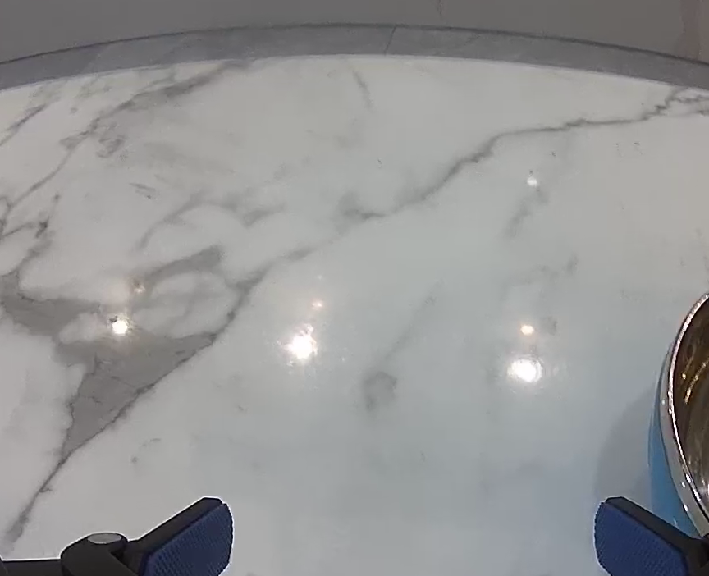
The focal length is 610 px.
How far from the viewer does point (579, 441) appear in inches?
8.80

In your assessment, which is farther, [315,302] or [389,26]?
[389,26]

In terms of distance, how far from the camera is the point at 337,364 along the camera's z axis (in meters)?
0.259

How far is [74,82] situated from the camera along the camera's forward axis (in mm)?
477

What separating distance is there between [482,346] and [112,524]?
0.173 m

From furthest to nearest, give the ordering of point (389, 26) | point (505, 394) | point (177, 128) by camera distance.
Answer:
1. point (389, 26)
2. point (177, 128)
3. point (505, 394)

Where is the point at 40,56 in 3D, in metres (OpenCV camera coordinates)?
(-0.921, -0.693, 1.532)

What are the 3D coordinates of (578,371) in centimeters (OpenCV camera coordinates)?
(9.4, 3.4, 24.4)

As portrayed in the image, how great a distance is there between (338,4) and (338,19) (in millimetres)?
38

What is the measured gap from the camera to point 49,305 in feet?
0.995

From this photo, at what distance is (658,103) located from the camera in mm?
373

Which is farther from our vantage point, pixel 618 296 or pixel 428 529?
pixel 618 296

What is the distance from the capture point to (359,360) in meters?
0.259

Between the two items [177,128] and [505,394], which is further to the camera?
[177,128]

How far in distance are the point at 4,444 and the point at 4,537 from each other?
0.047m

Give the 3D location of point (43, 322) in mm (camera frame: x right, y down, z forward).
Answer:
(-166, 14, 296)

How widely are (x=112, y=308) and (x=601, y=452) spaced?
239 mm

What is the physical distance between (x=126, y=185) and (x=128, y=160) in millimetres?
27

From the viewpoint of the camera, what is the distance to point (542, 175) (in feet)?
1.077

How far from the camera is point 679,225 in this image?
0.296m

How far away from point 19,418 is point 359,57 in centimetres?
33.1

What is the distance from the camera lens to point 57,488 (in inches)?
9.16

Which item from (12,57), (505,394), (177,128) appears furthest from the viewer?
(12,57)
